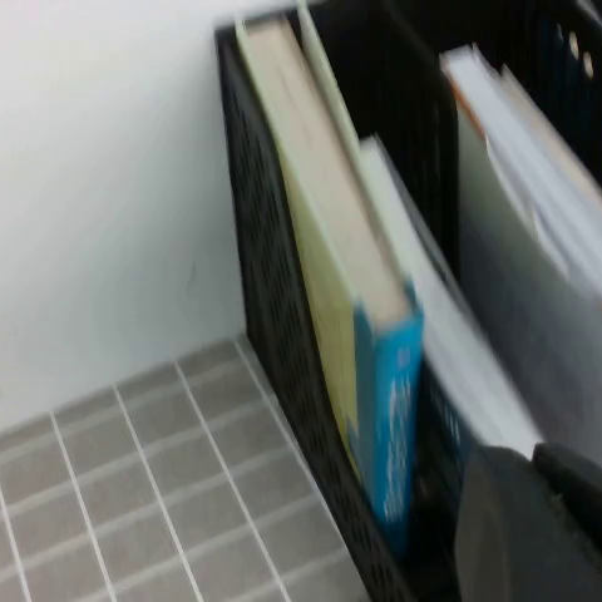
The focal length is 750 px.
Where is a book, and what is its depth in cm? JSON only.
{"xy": [368, 360], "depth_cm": 32.3}
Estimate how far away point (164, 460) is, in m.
0.532
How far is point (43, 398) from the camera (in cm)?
53.6
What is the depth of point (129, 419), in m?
0.554
